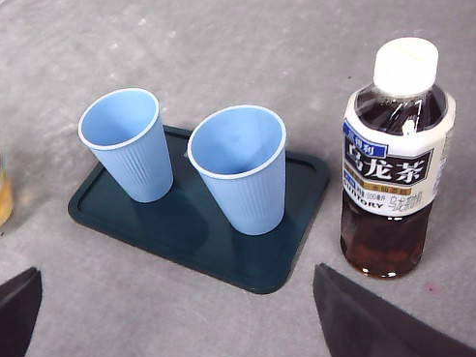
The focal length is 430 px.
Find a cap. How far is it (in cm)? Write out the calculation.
Position in the image: (406, 61)
Opposite edges: (405, 38), (405, 95)
Span in pixels = 95 - 38 = 57 px
Physical span ≈ 3.3 cm
Depth = focal length · physical span / span in pixels = 430 · 3.3 / 57 = 24.9 cm
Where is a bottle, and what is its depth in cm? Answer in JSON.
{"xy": [398, 121], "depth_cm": 25.0}
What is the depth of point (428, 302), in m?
0.353
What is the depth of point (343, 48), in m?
0.566
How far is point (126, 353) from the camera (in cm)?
39.0
